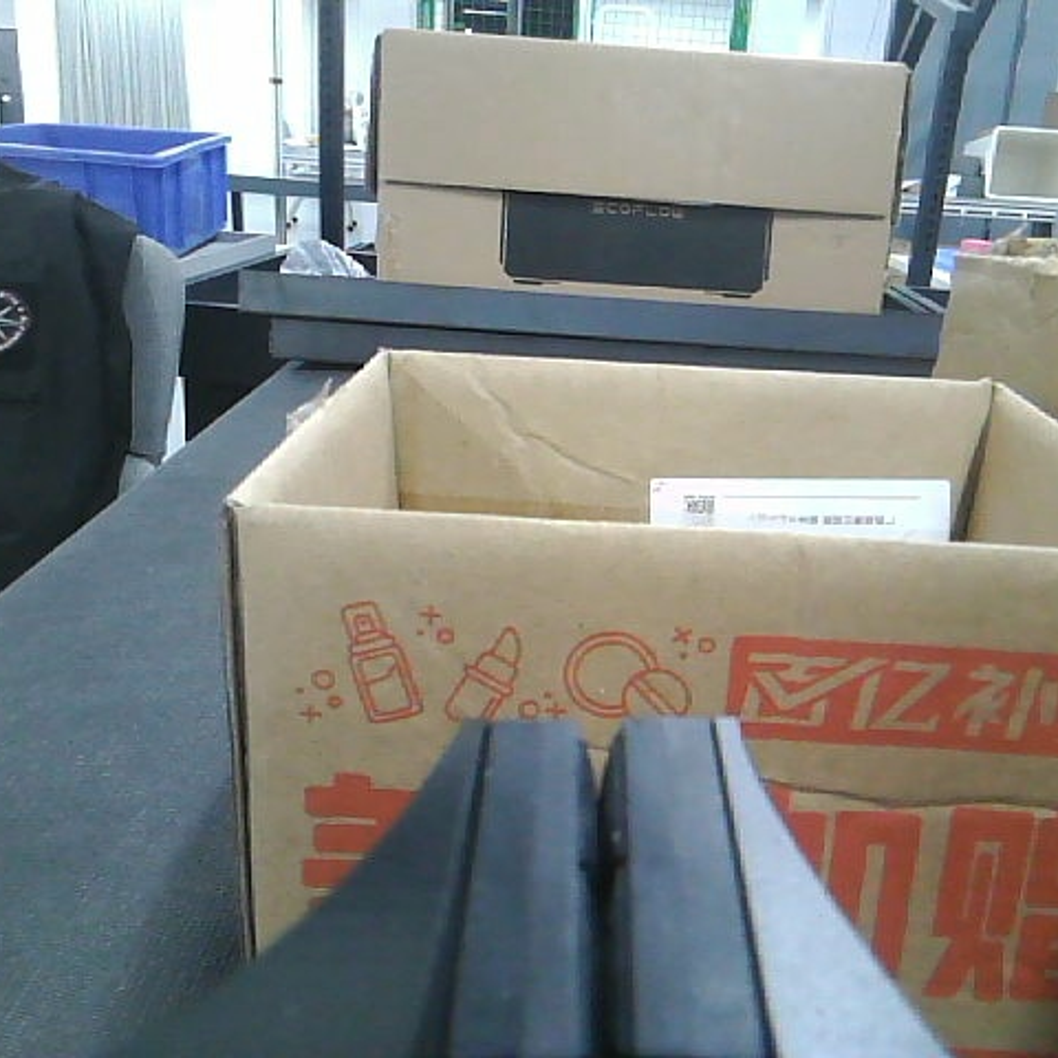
> What's the span of the dark label along its longest direction, in cm?
about 24.5 centimetres
> Given the chair and the dark shelf, return the one closer to the camera.
the dark shelf
> Compared to 10 centimetres, is the dark label wider?
no
> what is distance of the dark label to the camera
Give it in cm.
about 98.2 centimetres
